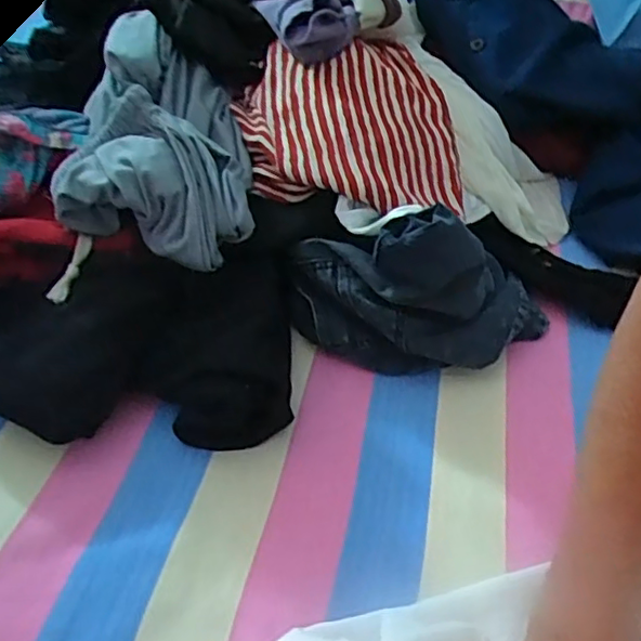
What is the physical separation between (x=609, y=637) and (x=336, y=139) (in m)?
0.42

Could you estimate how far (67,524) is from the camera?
0.46 metres

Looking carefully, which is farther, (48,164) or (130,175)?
(48,164)

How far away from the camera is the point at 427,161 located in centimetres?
58.7

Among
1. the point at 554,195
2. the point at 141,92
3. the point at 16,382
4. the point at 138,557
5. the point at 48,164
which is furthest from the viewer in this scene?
the point at 554,195

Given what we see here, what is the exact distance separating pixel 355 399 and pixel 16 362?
0.26 metres

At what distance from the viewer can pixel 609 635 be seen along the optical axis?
1.007 feet

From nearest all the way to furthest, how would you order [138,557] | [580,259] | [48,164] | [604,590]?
[604,590] < [138,557] < [48,164] < [580,259]

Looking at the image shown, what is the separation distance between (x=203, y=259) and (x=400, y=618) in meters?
0.29

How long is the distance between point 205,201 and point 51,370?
0.17m

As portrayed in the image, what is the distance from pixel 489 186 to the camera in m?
0.64

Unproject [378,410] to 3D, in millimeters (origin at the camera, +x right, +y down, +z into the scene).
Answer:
(48, 74, 548)

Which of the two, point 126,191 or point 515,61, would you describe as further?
point 515,61

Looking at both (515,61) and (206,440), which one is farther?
(515,61)

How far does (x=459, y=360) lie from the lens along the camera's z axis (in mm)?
555

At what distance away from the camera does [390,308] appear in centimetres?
53.0

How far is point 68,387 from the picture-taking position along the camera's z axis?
19.58 inches

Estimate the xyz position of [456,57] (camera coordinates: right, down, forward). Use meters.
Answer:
(0.145, -0.280, 0.715)

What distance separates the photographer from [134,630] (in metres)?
0.41

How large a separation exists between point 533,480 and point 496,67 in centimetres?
43.4

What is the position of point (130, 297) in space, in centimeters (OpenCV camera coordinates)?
(-15.4, -1.9, 54.4)

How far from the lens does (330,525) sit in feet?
1.59

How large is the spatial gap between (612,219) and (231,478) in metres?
0.52
